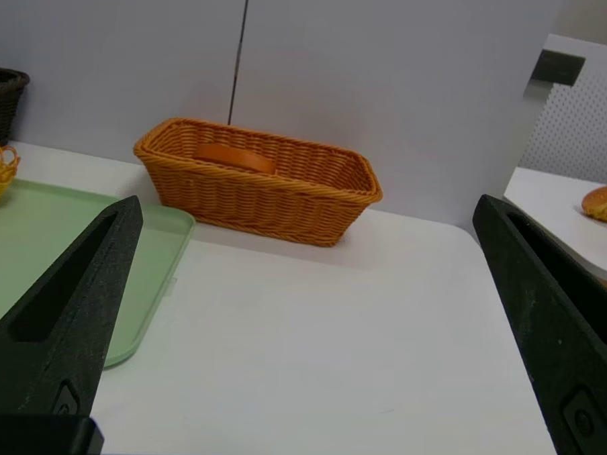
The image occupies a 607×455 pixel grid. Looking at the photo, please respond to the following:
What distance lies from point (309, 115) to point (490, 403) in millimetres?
437

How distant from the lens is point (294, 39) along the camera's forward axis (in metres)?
0.590

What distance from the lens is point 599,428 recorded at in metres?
0.073

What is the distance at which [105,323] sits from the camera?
89mm

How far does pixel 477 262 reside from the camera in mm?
614

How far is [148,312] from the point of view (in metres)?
0.362

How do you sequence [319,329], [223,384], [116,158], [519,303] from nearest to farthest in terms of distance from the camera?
[519,303]
[223,384]
[319,329]
[116,158]

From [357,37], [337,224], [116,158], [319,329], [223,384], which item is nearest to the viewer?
[223,384]

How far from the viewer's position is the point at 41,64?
601 millimetres

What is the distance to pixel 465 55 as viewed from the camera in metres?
0.602

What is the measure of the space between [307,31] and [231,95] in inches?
5.40

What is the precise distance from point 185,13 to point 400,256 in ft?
1.419

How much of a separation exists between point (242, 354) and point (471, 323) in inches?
9.97

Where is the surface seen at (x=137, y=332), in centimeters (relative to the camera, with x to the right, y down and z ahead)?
(-13.3, 8.4, 33.8)

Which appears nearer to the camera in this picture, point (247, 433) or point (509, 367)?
point (247, 433)

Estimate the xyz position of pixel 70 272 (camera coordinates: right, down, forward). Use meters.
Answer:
(-0.047, 0.009, 0.084)

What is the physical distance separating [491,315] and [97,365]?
1.581 ft

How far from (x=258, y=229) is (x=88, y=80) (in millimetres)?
345

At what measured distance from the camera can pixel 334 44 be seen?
59.3cm

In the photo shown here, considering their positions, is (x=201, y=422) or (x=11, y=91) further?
(x=11, y=91)

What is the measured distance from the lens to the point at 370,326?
1.385ft

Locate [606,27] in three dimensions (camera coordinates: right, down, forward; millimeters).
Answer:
(1552, -1028, 2355)

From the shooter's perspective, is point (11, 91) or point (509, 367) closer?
point (509, 367)
